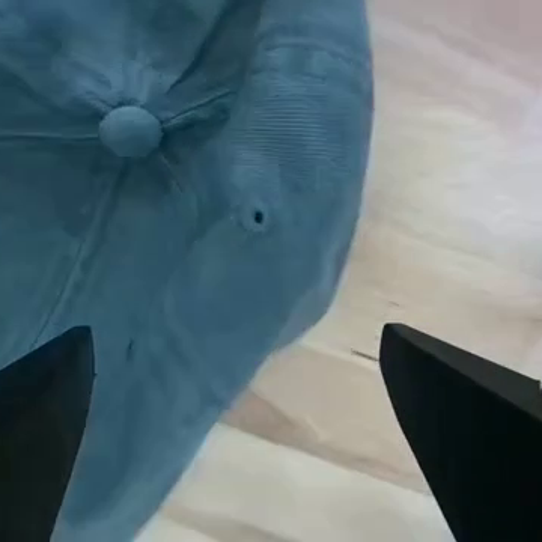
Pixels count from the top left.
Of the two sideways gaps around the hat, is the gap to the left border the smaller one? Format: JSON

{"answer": "yes"}

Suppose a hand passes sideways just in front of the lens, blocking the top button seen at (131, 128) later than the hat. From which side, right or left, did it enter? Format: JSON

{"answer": "left"}

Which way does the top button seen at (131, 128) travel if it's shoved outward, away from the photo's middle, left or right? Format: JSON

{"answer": "left"}

